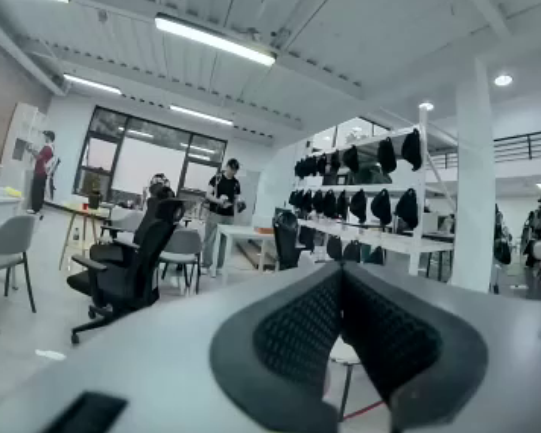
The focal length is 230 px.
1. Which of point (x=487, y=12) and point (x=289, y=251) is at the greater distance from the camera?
Probably point (x=289, y=251).
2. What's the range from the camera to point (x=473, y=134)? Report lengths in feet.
It's 4.0 ft away.
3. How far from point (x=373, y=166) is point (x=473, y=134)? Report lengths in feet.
Best guess: 3.0 ft.
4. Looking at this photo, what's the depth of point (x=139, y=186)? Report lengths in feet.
Depth: 17.2 ft.
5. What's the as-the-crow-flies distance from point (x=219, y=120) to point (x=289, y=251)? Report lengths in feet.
Looks like 10.6 ft.
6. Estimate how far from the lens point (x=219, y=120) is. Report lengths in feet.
Roughly 14.1 ft.
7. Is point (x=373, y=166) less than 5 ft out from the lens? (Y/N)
N
